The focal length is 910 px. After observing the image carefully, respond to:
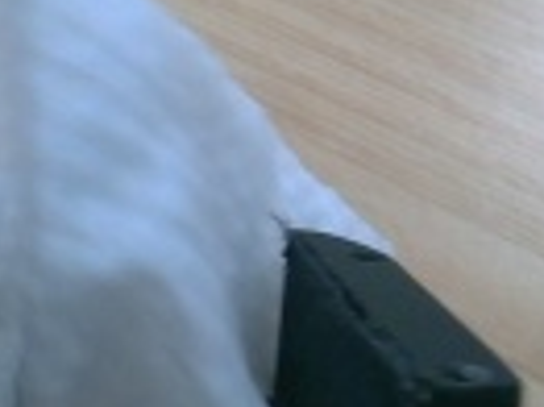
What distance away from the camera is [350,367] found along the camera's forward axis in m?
0.081

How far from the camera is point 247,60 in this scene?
0.155 metres

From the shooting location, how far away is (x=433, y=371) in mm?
73

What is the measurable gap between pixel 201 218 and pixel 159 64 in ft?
0.067

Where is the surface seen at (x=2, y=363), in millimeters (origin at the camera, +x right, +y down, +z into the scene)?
(-26, 16, 86)

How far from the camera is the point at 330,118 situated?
0.495ft

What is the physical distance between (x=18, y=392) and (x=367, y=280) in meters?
0.035

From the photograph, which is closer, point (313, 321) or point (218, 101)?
point (313, 321)

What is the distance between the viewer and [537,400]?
0.128 m

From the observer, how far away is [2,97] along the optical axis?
0.098 metres

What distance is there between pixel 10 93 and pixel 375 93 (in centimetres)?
7.4

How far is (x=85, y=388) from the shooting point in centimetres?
8.6

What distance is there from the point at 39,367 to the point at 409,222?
71mm

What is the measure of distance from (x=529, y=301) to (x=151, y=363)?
6.9 cm

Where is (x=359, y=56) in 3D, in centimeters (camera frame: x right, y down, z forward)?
(1.3, -2.5, 16.0)

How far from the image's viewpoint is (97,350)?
0.087 metres

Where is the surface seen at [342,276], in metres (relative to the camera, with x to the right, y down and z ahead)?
(0.006, 0.007, 0.090)

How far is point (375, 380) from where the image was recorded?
7.7cm
